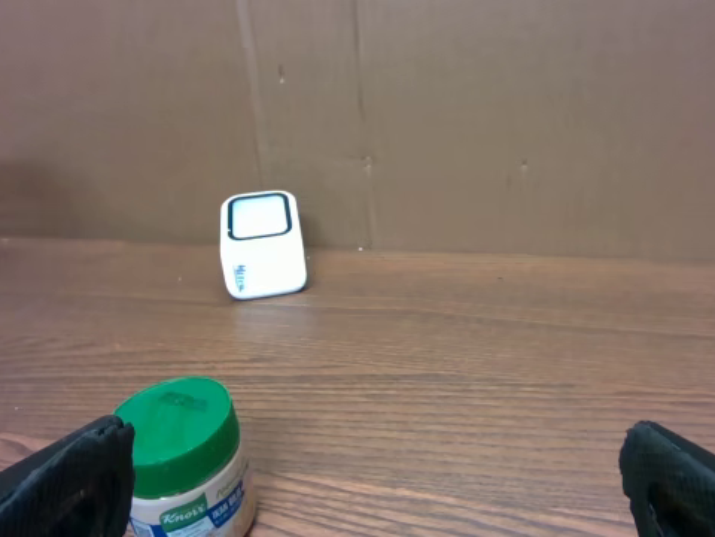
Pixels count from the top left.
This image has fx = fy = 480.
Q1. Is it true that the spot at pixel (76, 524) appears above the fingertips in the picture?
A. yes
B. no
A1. B

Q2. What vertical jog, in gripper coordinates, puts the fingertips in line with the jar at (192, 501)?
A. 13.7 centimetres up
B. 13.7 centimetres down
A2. B

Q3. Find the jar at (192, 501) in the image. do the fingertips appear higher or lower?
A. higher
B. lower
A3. A

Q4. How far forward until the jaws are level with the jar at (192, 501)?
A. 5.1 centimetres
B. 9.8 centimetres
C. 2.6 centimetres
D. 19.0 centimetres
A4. B

